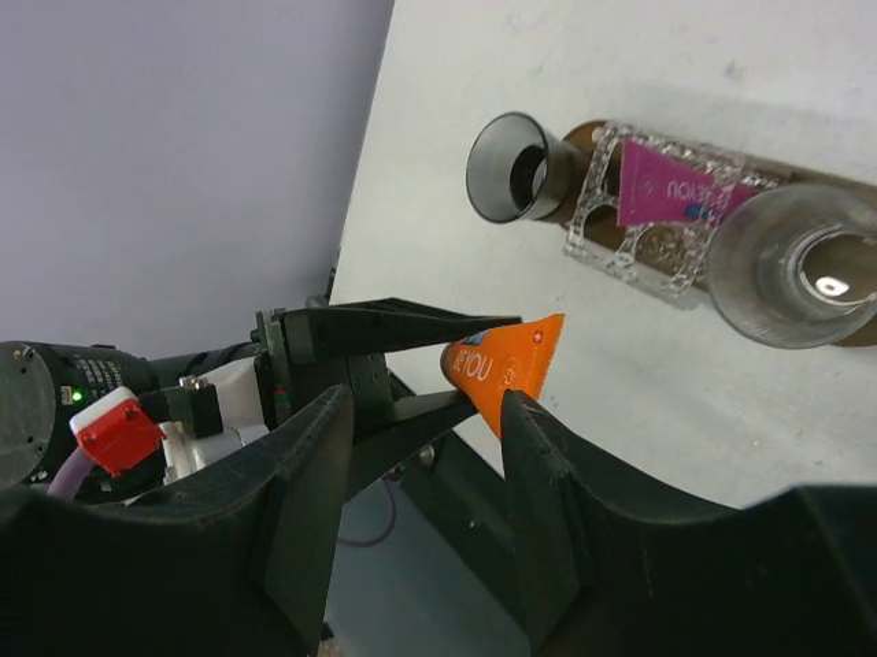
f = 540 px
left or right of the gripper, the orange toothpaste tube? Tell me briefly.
Right, I think.
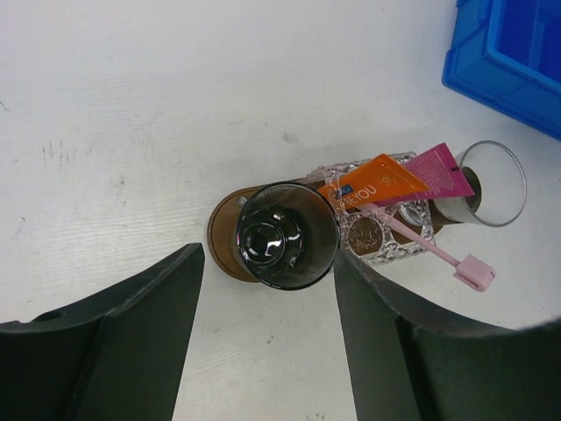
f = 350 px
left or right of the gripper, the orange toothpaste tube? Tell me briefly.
Right, I think.
